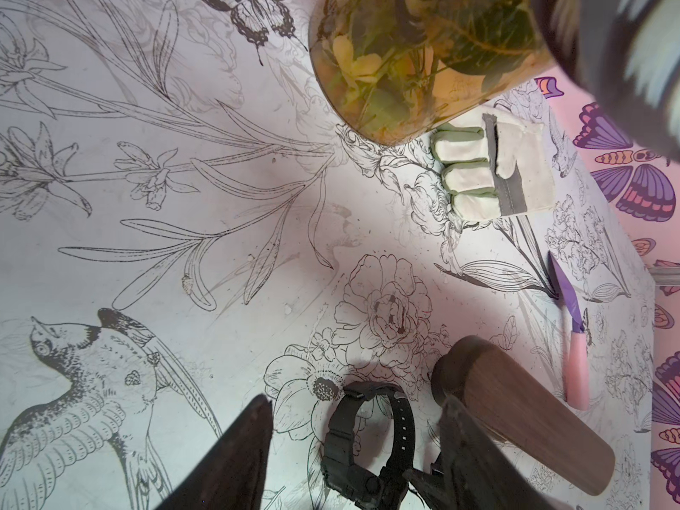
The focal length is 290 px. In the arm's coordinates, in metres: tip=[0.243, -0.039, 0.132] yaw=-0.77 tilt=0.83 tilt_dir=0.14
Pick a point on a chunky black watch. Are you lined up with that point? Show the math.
Chunky black watch: pixel (338, 468)
Spot straight below the gripper: (258, 353)
Error right in the picture ~ -0.021 m (measured in the arm's xy plane; from this camera angle, the point appears right of the landing spot)
Error up in the picture ~ -0.001 m
Picture right, in the arm's axes = (cos(yaw), sin(yaw)) = (cos(-0.77), sin(-0.77)) = (0.718, -0.696)
Picture up, in the arm's axes = (-sin(yaw), cos(yaw)) = (0.696, 0.718)
Move = error right * picture right + error up * picture up = -0.021 * (0.718, -0.696) + (-0.001) * (0.696, 0.718) = (-0.016, 0.014) m
Target = tip + move = (0.243, -0.039) + (-0.016, 0.014) = (0.227, -0.025) m
Length of the move = sqrt((-0.016)**2 + 0.014**2) = 0.021 m
Lined up (within 0.02 m)? 0.021 >= 0.02, so no
